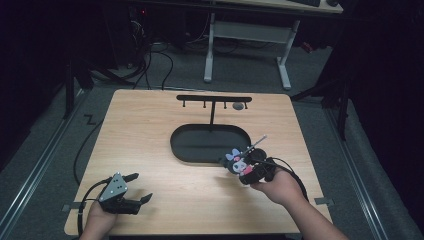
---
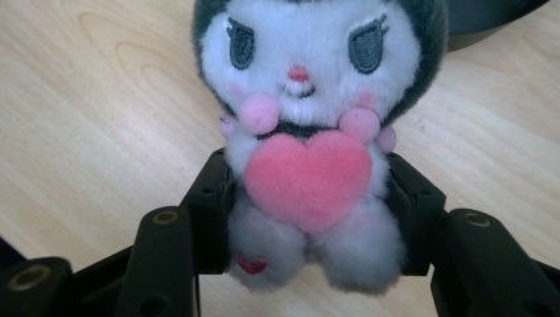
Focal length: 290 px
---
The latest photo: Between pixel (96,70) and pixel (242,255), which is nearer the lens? pixel (242,255)
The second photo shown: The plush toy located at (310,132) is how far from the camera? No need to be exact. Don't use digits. seven centimetres
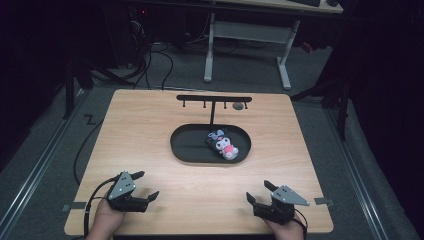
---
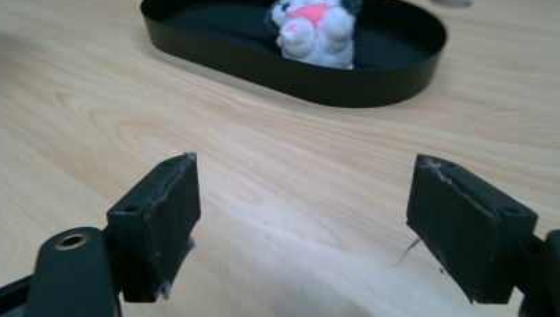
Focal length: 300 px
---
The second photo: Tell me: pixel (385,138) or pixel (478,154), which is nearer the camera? pixel (385,138)
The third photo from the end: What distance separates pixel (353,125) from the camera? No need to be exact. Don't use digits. seven centimetres
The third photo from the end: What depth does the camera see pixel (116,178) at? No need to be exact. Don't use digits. eighteen centimetres
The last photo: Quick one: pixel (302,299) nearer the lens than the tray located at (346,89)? yep
